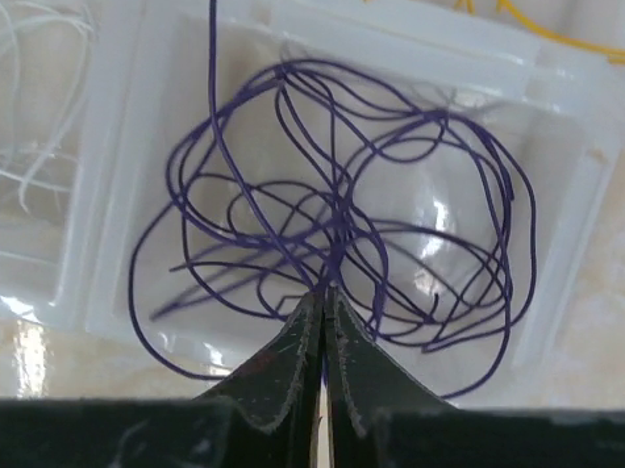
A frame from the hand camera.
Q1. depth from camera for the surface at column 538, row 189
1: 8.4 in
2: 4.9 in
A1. 1

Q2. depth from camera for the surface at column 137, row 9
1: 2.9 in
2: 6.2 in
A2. 2

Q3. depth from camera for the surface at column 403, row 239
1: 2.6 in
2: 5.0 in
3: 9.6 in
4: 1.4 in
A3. 3

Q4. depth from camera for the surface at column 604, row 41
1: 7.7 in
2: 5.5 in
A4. 1

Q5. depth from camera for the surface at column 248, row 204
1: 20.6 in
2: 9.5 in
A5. 2

